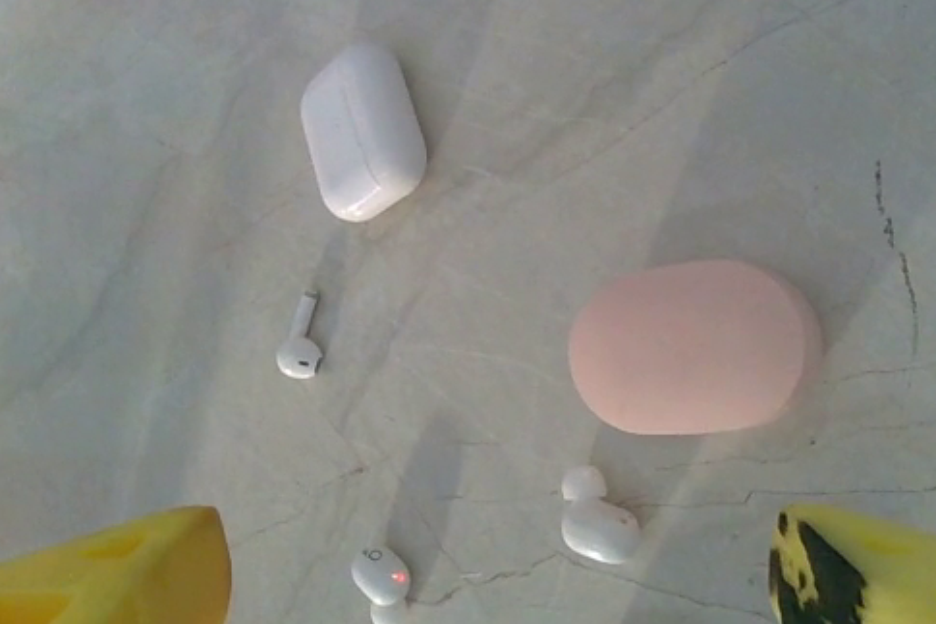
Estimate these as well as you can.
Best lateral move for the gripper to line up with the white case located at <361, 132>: left.
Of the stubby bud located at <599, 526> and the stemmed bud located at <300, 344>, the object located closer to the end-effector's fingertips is the stubby bud.
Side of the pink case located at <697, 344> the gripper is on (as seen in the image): left
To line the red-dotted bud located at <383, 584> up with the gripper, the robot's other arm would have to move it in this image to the right.
